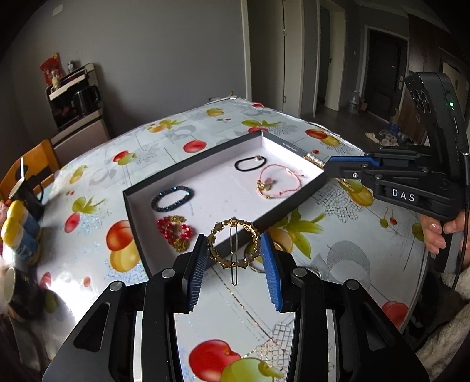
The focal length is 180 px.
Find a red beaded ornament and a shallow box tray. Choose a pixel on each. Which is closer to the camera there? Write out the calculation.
Red beaded ornament: at (175, 232), depth ≈ 23.8 cm
Shallow box tray: at (134, 206), depth ≈ 26.9 cm
Depths: 23.8 < 26.9
Closer: red beaded ornament
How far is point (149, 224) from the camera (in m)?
0.251
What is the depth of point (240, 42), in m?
1.220
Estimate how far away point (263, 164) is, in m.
0.333
